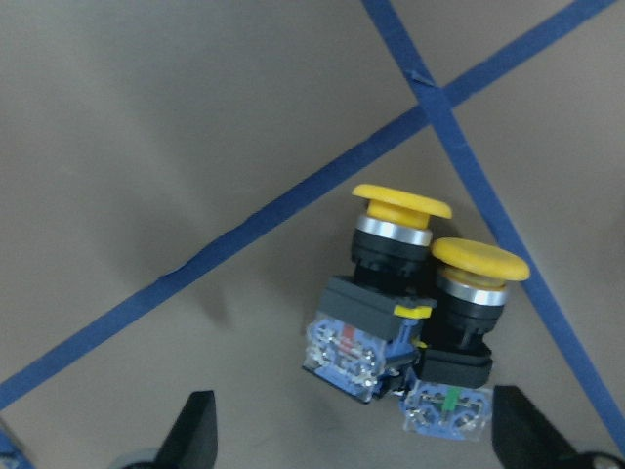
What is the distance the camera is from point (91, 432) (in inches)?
8.31

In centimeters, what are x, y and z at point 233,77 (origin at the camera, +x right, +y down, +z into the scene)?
(-3.4, -6.6, 18.9)

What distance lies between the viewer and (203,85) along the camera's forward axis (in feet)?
0.621

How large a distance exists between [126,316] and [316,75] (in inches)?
5.30

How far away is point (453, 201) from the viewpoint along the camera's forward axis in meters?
0.203

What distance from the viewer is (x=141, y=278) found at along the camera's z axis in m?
0.201

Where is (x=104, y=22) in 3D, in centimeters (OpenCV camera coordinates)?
(-8.6, -8.7, 18.4)

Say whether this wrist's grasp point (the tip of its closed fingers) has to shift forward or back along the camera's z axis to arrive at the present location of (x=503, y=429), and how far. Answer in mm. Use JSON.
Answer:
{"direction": "back", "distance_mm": 24}

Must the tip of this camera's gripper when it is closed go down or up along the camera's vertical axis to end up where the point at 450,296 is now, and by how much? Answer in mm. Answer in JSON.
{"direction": "up", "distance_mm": 34}

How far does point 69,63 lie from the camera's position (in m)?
0.185

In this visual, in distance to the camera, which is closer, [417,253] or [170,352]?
[417,253]

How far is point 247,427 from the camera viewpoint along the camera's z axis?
215 millimetres

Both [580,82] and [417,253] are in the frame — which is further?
[580,82]

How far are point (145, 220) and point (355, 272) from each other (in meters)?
0.094

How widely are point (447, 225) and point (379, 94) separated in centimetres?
6.5

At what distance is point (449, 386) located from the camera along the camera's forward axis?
0.598 ft

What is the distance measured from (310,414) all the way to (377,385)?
5.7 cm

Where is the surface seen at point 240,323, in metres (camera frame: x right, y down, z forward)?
(-0.034, 0.040, 0.207)

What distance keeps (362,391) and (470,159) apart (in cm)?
10.9

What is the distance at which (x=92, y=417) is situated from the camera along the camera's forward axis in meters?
0.210

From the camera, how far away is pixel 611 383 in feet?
0.725

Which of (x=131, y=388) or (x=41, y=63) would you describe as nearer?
(x=41, y=63)

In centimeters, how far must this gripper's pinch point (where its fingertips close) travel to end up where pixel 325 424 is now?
6.6

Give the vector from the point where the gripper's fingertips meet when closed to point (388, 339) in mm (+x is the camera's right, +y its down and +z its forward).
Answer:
(14, -20, 5)

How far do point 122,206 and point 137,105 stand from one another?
43 millimetres
